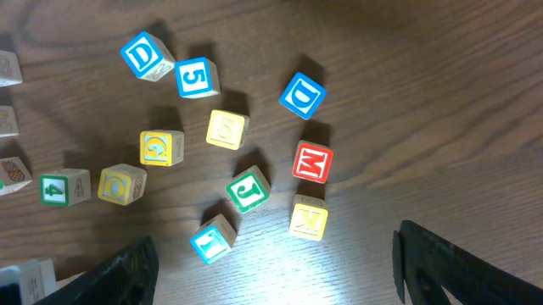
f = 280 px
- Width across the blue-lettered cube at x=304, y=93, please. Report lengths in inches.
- 1.2 inches
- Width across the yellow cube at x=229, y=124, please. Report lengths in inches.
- 1.3 inches
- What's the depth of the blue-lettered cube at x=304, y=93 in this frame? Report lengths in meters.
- 0.233 meters
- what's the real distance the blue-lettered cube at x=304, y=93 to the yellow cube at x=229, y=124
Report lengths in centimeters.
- 7.0 centimeters
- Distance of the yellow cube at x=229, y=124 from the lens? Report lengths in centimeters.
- 24.2 centimeters
